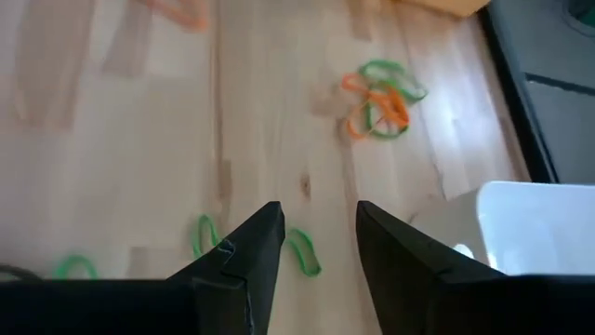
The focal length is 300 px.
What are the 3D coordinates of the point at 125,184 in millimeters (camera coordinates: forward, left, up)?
(209, 118, -13)

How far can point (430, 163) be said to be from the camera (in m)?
0.303

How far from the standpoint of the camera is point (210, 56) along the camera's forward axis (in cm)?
26.4

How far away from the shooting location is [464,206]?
0.209 m

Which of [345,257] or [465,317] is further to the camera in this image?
[345,257]

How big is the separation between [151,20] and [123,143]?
0.116 meters

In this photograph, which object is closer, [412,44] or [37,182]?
[37,182]

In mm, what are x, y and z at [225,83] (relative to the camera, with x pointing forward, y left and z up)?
(260, 61, 70)

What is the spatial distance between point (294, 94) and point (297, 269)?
5.96 inches

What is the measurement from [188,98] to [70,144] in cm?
8.8

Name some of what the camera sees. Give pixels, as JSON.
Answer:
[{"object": "green band", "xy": [302, 253]}]

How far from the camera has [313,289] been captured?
226 mm

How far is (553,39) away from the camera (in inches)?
84.26

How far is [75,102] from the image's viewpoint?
8.51 inches

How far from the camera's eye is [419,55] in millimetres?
351

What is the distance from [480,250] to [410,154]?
12.5cm

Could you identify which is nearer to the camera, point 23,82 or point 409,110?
point 23,82

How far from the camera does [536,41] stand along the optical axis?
6.793 feet
